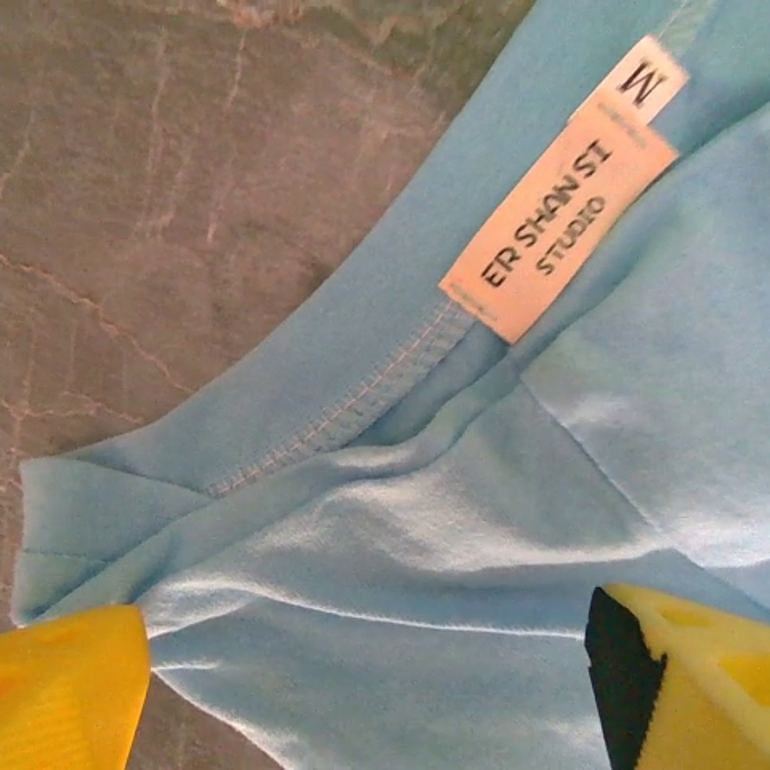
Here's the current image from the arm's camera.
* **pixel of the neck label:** (557, 241)
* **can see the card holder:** nope
